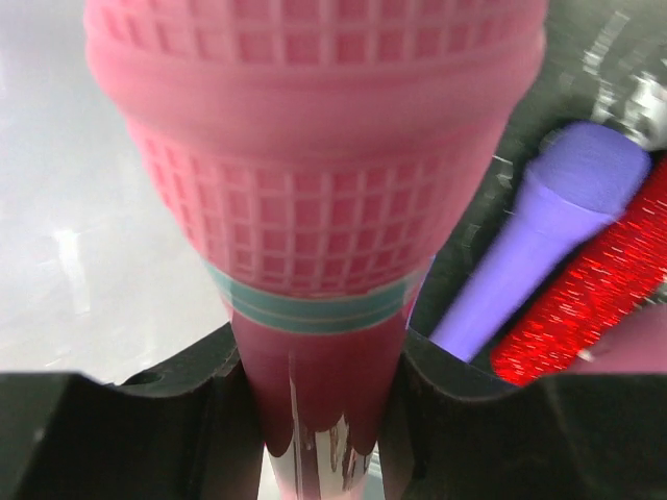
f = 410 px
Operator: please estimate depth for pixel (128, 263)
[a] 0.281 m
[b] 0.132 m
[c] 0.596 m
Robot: [a] 0.281 m
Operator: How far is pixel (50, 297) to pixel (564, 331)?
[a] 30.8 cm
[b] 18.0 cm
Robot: [a] 30.8 cm
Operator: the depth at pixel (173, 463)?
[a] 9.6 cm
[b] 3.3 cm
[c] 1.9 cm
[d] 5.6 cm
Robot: [d] 5.6 cm
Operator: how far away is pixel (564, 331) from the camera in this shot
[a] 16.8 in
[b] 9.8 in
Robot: [b] 9.8 in
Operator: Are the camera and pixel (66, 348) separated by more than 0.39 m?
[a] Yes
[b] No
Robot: [b] No
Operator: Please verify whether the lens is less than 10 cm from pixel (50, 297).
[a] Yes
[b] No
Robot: [b] No
